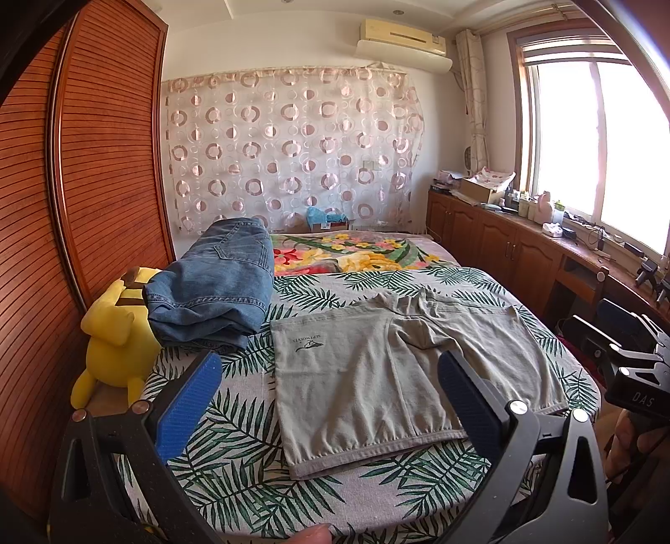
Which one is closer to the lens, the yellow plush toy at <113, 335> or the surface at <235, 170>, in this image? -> the yellow plush toy at <113, 335>
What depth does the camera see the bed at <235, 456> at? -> 0.20 meters
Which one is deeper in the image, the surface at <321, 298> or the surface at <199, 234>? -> the surface at <199, 234>
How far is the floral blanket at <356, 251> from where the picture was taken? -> 1.32 meters
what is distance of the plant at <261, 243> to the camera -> can't see any plant
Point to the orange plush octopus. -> not in this picture
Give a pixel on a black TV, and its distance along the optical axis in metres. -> no black TV in this image
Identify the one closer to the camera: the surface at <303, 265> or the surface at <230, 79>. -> the surface at <303, 265>
